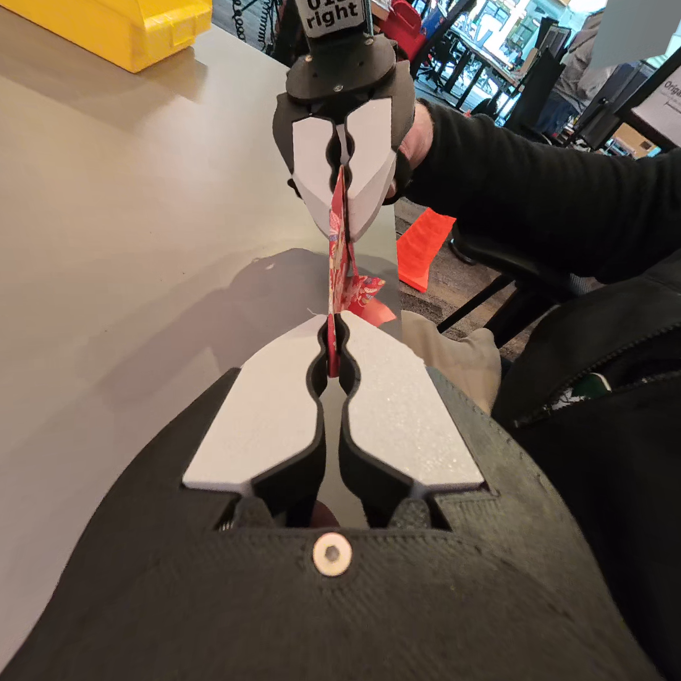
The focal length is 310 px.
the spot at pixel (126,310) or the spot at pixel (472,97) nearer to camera spot at pixel (126,310)
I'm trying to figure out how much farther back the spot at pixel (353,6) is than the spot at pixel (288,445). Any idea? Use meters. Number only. 0.117
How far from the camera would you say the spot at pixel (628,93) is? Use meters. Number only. 1.443
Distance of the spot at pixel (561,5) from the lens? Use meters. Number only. 4.372
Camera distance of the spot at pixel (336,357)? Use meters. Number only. 0.122
